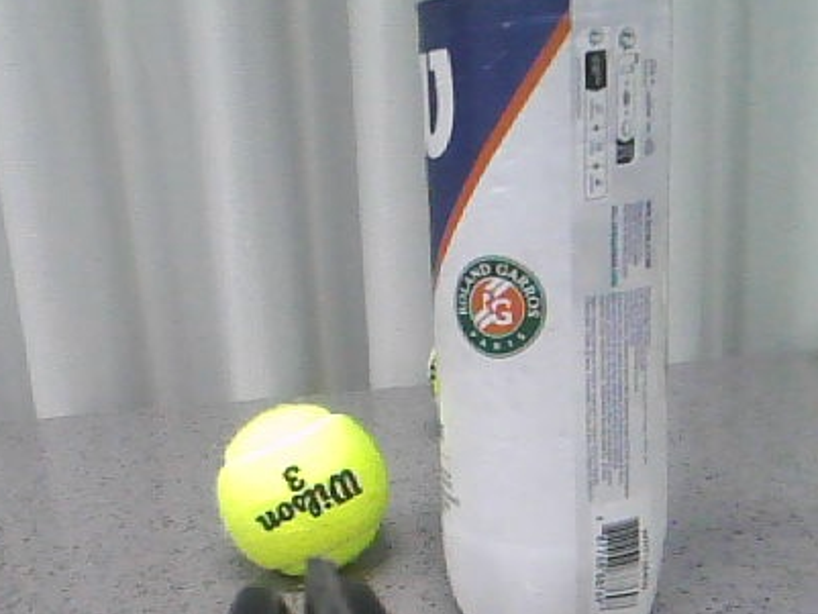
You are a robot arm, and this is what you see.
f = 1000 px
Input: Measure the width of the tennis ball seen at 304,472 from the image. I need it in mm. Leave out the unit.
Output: 66
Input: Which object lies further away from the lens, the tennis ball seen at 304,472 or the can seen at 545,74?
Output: tennis ball
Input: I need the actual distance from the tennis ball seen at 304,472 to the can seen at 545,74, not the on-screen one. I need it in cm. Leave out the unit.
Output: 16.3
